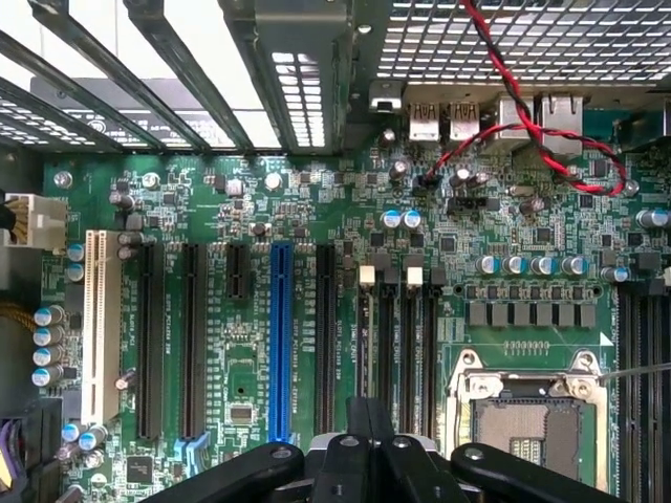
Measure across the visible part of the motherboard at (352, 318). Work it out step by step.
Physical span ≈ 26.6 cm
Endpoints: (63, 324), (622, 313)
Apparent span = √((622 - 63)² + (324 - 313)²) = 559 px
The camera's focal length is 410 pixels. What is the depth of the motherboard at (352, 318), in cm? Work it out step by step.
Distance = focal length × physical span / apparent span = 410 × 26.6 / 559 = 19.5 cm
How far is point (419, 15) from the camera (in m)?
0.119
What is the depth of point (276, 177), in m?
0.196
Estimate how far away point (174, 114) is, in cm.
14.9
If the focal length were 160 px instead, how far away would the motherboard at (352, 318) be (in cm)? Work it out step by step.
Distance = focal length × physical span / apparent span = 160 × 26.6 / 559 = 7.6 cm
